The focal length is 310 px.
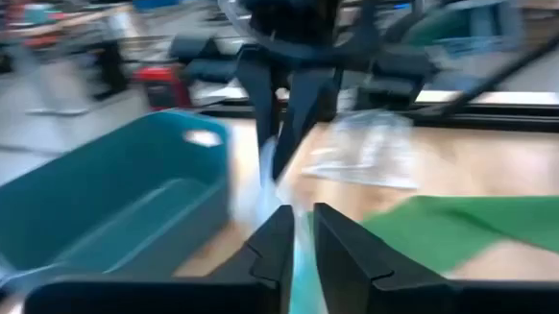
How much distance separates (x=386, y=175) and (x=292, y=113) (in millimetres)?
305

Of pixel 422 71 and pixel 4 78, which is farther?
pixel 4 78

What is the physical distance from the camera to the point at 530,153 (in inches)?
19.25

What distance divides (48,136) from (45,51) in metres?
0.990

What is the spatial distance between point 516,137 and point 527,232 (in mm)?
237

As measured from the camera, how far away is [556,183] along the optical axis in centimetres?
42.5

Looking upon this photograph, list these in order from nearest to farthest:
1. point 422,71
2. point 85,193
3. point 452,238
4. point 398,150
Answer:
point 422,71, point 452,238, point 85,193, point 398,150

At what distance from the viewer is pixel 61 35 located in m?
2.917

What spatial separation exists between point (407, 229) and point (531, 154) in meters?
0.275

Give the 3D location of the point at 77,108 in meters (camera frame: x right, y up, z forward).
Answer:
(-2.035, 0.483, 3.076)

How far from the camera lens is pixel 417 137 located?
1.838 feet

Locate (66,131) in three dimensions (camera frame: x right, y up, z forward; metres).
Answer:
(-1.875, 0.229, 2.687)

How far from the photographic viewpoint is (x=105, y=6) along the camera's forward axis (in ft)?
11.116

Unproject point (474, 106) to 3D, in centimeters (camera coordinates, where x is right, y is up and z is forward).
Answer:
(36.6, 9.5, 58.9)

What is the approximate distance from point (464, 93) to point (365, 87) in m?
0.427

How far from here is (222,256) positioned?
0.376 meters

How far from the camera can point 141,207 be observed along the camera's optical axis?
18.34 inches

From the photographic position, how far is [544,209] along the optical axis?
0.373 meters

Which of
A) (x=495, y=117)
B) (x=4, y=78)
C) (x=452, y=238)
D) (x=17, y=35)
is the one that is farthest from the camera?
(x=4, y=78)

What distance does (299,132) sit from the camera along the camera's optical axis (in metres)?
0.214

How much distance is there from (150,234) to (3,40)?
3.351 metres

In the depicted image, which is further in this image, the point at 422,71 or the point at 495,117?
the point at 495,117

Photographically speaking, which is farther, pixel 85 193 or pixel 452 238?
pixel 85 193
